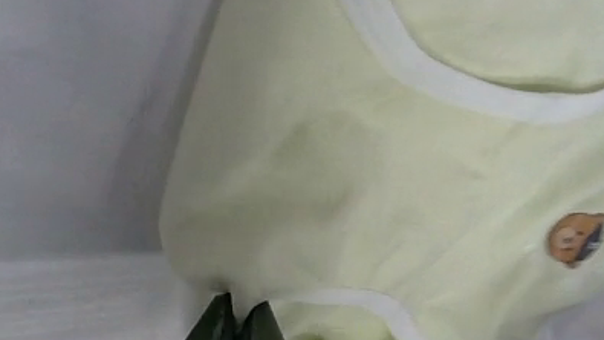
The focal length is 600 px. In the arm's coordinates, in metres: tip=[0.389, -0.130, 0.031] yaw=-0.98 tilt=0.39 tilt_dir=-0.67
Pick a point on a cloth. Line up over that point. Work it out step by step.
Cloth: pixel (477, 74)
Where the gripper would land: (225, 261)
Gap right in the picture ~ 0.070 m
Gap up in the picture ~ 0.041 m
Picture right, in the arm's axes = (cos(yaw), sin(yaw)) = (cos(-0.98), sin(-0.98)) = (0.557, -0.830)
Picture up, in the arm's axes = (-sin(yaw), cos(yaw)) = (0.830, 0.557)
Move = gap right * picture right + gap up * picture up = 0.070 * (0.557, -0.830) + 0.041 * (0.830, 0.557) = (0.073, -0.035) m
New position = tip + move = (0.389, -0.130) + (0.073, -0.035) = (0.462, -0.165) m
Distance to move = sqrt(0.073**2 + (-0.035)**2) = 0.081 m
Lined up already (within 0.02 m)? 0.081 >= 0.02, so no
